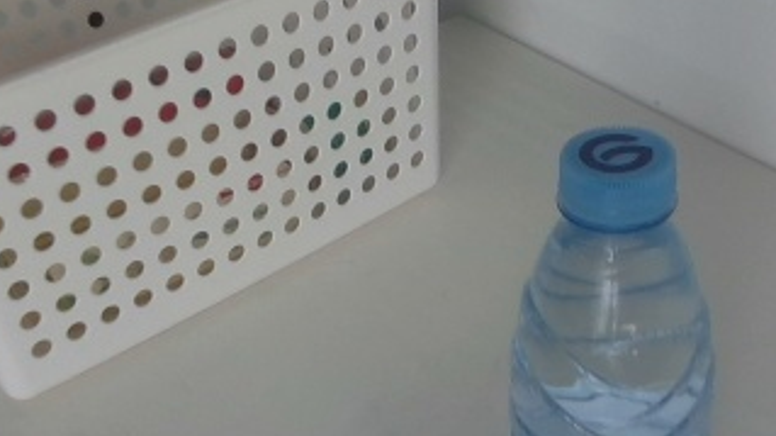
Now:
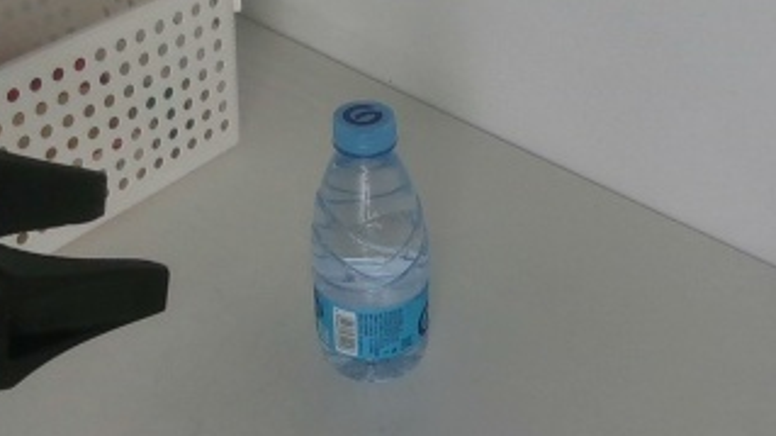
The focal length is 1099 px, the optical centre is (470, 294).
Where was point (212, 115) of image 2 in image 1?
[400, 145]
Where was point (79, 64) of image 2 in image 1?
[190, 57]
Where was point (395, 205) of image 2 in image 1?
[662, 313]
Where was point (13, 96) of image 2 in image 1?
[82, 100]
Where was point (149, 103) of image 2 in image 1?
[304, 120]
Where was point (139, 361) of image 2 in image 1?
out of view
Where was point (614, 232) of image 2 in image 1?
out of view
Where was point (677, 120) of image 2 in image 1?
out of view
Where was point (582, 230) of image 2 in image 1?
out of view
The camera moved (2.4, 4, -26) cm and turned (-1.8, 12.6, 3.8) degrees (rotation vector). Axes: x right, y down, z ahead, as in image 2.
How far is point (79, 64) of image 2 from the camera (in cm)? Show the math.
Match in image 1: (190, 57)
Lens distortion: small
Without the rotation = (190, 57) rotated by (1.8, -12.6, -3.8) degrees = (-109, 27)
Parallax in x = -109 - 79 = -188 px
Pixels from centre = -109 - 470 = -579 px
Depth = (focal length × move right - pixels from centre × move ahead) / parallax = (1099 × 2.4 - (-579) × (-26)) / (-188) = (2637.6 - 15054) / (-188) = -12416.4 / (-188) = 66.0 cm
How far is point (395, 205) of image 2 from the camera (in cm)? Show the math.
Match in image 1: (662, 313)
Lens distortion: small
Without the rotation = (662, 313) rotated by (1.8, -12.6, -3.8) degrees = (418, 274)
Parallax in y = 274 - 205 = 69 px
Pixels from centre = 274 - 294 = -20 px
Depth = (focal length × move down - pixels from centre × move ahead) / parallax = (1099 × 4 - (-20) × (-26)) / 69 = (4396 - 520) / 69 = 3876 / 69 = 56.2 cm
